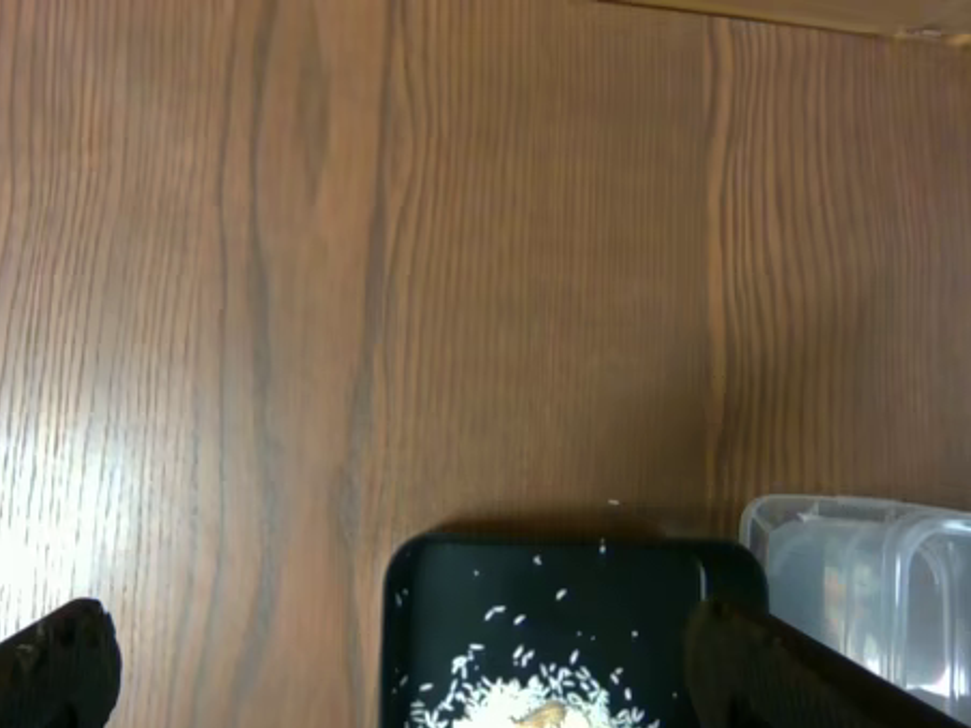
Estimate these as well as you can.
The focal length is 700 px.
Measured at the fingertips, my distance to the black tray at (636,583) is 311 millimeters.
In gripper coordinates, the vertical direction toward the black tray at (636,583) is down.
